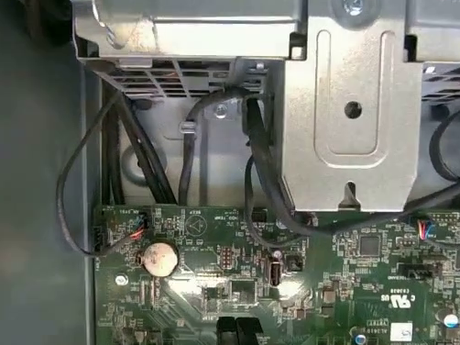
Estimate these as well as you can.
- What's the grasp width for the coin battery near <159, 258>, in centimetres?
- 2.0 cm
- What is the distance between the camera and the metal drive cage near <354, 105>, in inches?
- 5.0 in
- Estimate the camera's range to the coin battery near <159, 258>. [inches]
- 8.3 in
